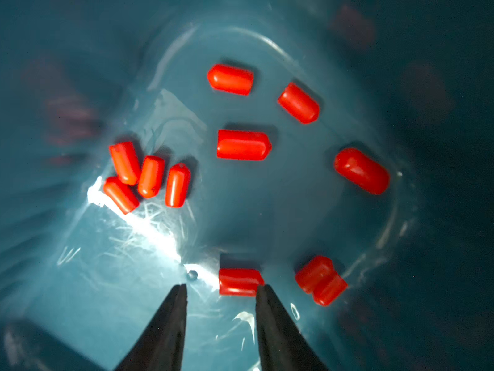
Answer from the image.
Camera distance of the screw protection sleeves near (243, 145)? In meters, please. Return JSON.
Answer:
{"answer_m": 0.091}
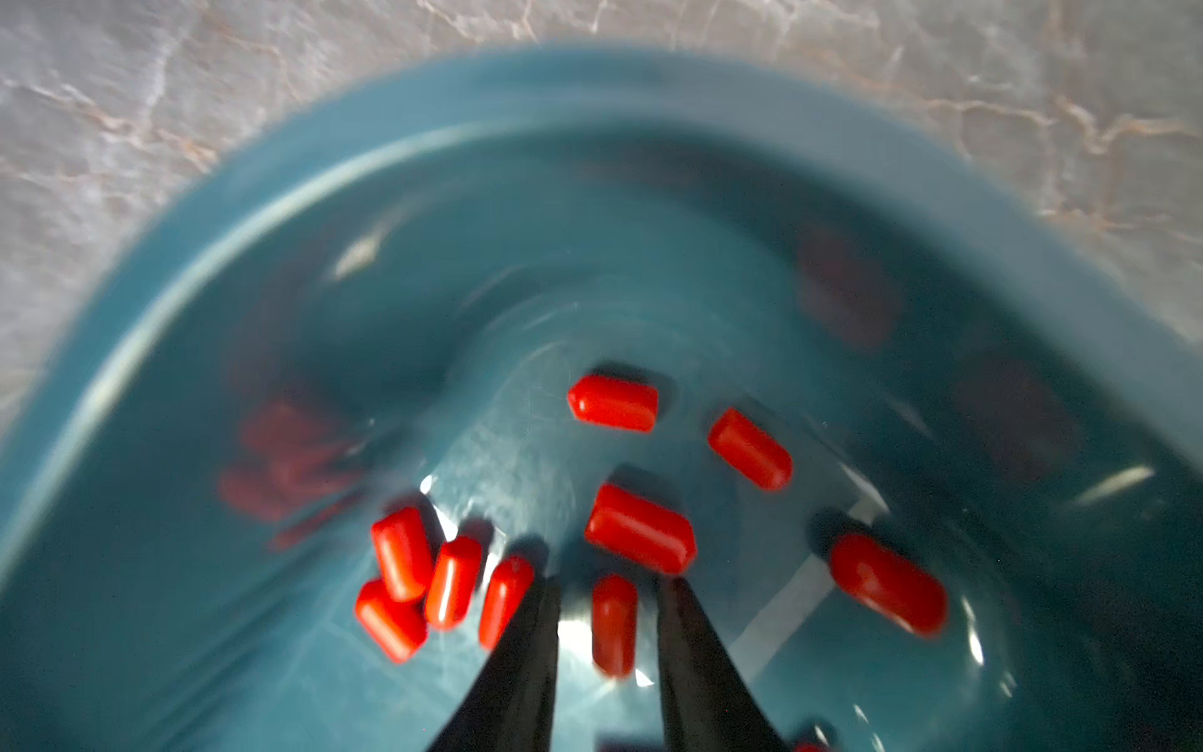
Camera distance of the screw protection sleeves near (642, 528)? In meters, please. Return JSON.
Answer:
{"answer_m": 0.091}
